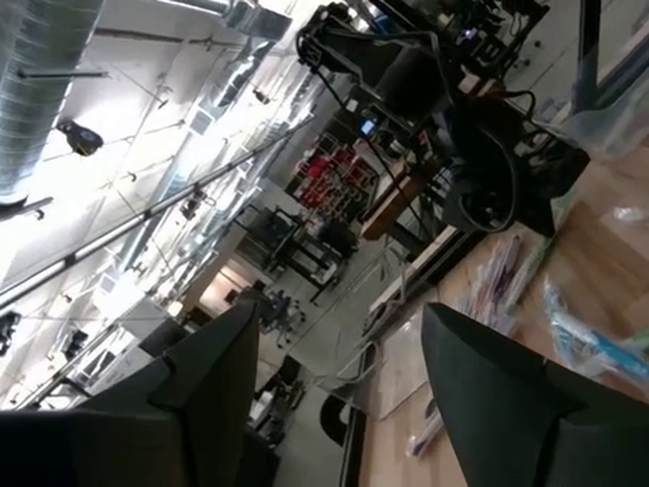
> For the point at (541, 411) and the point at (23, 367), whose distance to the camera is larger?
The point at (23, 367)
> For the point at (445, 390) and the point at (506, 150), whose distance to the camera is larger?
The point at (506, 150)
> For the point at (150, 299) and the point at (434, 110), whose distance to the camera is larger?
The point at (150, 299)
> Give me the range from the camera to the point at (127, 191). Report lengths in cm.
Around 494.1 cm
